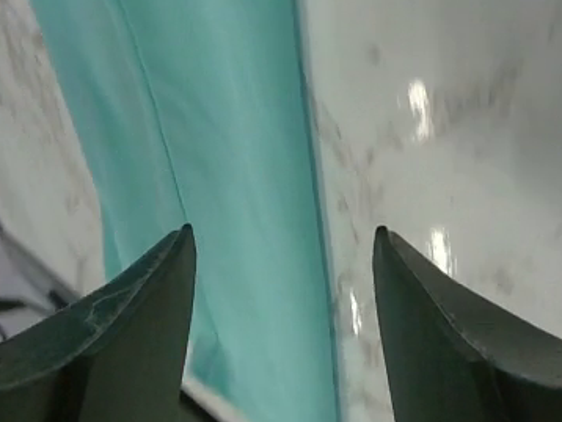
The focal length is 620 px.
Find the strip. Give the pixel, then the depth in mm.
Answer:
(200,96), 257 mm

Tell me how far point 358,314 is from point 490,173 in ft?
0.346

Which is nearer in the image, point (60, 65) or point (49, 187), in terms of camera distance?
point (60, 65)

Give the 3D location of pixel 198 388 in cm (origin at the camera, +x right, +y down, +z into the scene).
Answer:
(-6.3, 13.4, 48.1)

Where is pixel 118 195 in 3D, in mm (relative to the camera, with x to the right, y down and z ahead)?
(-100, -10, 379)

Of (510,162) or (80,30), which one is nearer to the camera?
(510,162)

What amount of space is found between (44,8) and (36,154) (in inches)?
7.94

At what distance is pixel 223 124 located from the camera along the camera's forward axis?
253 mm

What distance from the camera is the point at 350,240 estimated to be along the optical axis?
0.236 metres

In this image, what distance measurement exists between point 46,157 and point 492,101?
43.3 centimetres

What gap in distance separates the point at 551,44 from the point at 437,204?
0.217 feet

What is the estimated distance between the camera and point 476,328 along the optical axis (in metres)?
0.088

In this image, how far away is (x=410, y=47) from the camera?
0.552 feet

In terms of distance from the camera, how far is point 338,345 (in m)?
0.283

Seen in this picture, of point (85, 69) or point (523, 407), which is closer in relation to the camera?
point (523, 407)

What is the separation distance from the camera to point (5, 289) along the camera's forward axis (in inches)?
38.38

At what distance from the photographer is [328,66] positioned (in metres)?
0.197

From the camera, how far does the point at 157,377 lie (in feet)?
0.360
